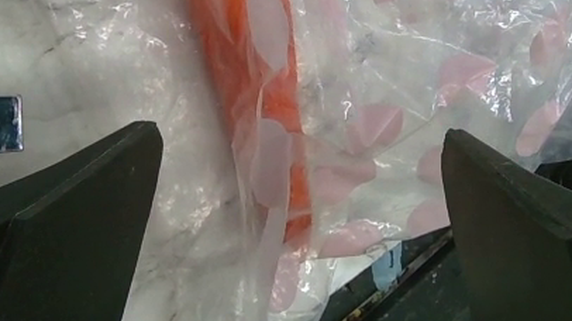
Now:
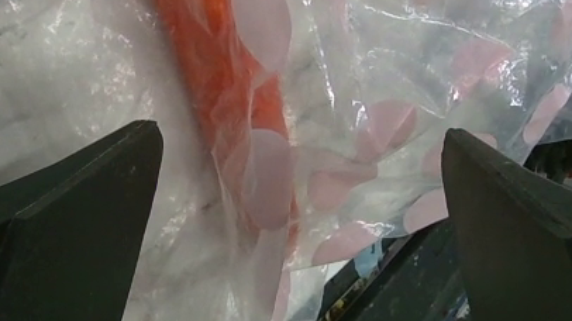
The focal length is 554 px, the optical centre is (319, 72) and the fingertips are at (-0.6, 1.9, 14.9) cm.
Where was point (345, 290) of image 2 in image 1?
[363, 301]
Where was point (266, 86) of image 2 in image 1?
[272, 85]
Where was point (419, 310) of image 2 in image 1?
out of view
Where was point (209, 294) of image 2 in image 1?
[226, 280]
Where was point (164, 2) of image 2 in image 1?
[196, 15]
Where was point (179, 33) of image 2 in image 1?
[208, 41]
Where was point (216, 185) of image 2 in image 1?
[235, 179]
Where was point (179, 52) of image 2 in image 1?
[208, 58]
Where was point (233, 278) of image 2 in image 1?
[244, 263]
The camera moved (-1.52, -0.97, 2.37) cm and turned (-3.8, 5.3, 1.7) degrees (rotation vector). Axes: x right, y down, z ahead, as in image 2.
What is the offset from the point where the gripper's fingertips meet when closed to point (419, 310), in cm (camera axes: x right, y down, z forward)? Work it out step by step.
Same point in image 1: out of view, so can't triangulate
Depth by eye ≈ 32.6 cm
Right of the camera = (x - centre x) × depth / focal length = (419 - 319) × 32.6 / 554 = 5.9 cm
Down from the camera = (y - centre y) × depth / focal length = (310 - 72) × 32.6 / 554 = 14.0 cm
Offset = (right, down, depth) - fingertips = (5.9, 14.0, 32.6) - (-0.6, 1.9, 14.9) = (6.5, 12.1, 17.7) cm
Between the fingers? no
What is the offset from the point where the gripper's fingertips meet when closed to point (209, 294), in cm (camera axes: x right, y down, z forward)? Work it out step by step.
Same point in image 1: (226, 280)
Lens distortion: small
Without the rotation = (226, 280) rotated by (3.8, -5.3, -1.7) degrees = (181, 246)
Disparity in y = 246 - 294 = -48 px
Pixels from centre = 246 - 72 = 174 px
Depth = (focal length × move down - pixels from centre × move ahead) / disparity = (554 × (-0.97) - 174 × 2.37) / (-48) = (-537.38 - 412.38) / (-48) = -949.76 / (-48) = 19.8 cm
Right of the camera = (x - centre x) × depth / focal length = (209 - 319) × 19.8 / 554 = -3.9 cm
Down from the camera = (y - centre y) × depth / focal length = (294 - 72) × 19.8 / 554 = 7.9 cm
Offset = (right, down, depth) - fingertips = (-3.9, 7.9, 19.8) - (-0.6, 1.9, 14.9) = (-3.3, 6.0, 4.9) cm
Between the fingers? no
